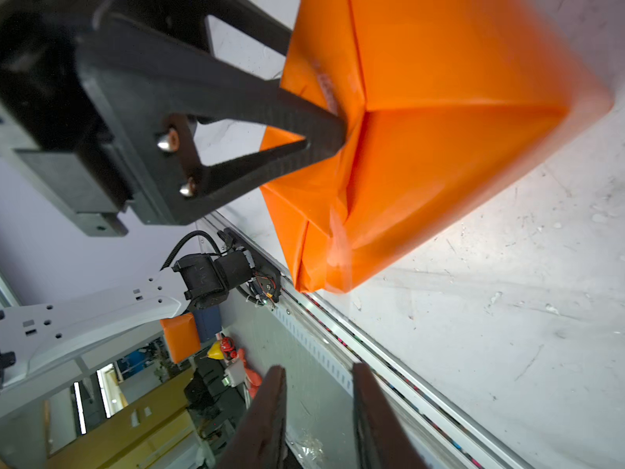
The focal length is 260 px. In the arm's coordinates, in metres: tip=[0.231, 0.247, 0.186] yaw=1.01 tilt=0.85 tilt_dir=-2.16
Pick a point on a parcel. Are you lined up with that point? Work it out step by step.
Parcel: pixel (433, 121)
Going straight down, the gripper lands at: (484, 229)
Gap right in the picture: about 0.012 m, ignoring height (the point only appears left of the landing spot because of the viewpoint)
Gap up in the picture: about 0.079 m
Picture right, in the arm's axes = (cos(yaw), sin(yaw)) = (cos(1.01), sin(1.01)) = (0.532, 0.847)
Picture up, in the arm's axes = (-sin(yaw), cos(yaw)) = (-0.847, 0.532)
Move = gap right * picture right + gap up * picture up = 0.012 * (0.532, 0.847) + 0.079 * (-0.847, 0.532) = (-0.061, 0.052) m
New position = tip + move = (0.231, 0.247) + (-0.061, 0.052) = (0.170, 0.299) m
Length of the move = sqrt((-0.061)^2 + 0.052^2) = 0.080 m
Lined up (within 0.02 m)? 0.080 >= 0.02, so no
